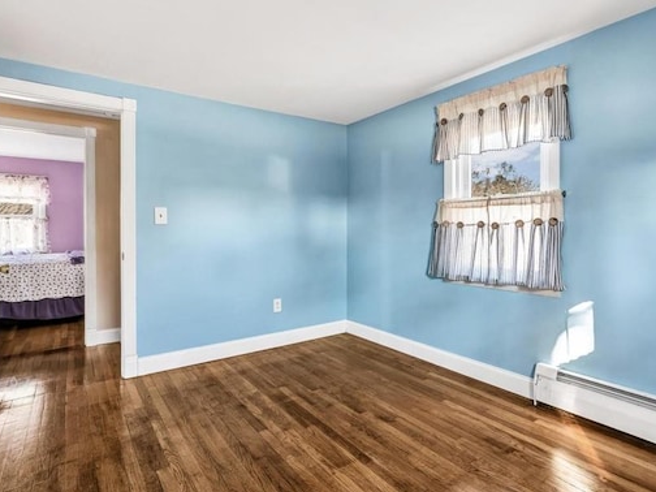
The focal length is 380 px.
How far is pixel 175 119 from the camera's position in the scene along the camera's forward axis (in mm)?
3053

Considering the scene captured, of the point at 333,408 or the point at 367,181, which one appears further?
the point at 367,181

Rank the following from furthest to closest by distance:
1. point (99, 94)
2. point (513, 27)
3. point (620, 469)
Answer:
point (99, 94) → point (513, 27) → point (620, 469)

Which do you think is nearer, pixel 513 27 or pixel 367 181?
pixel 513 27

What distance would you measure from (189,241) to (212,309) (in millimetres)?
618

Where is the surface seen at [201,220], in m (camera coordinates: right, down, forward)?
(-1.07, -0.22, 3.19)

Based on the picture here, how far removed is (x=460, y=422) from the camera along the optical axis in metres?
2.24

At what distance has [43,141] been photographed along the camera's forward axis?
18.6 ft

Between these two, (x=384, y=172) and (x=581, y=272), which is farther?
(x=384, y=172)

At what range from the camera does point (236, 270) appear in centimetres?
340

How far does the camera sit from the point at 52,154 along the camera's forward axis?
658 cm

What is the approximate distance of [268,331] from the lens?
11.8 ft

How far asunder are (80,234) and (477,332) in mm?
7414

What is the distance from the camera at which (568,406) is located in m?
2.30

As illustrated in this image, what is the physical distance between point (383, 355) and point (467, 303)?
2.98 feet

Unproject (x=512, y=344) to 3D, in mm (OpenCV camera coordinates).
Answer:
(1259, 671, 2629)

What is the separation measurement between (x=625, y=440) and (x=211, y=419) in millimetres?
2255

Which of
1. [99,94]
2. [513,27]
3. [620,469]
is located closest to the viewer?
[620,469]

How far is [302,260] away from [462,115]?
1959mm

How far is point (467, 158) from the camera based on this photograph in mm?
2948

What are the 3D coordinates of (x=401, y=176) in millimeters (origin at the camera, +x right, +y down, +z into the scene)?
(668, -635, 3448)

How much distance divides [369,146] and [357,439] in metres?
2.69

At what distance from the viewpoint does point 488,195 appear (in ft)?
9.16
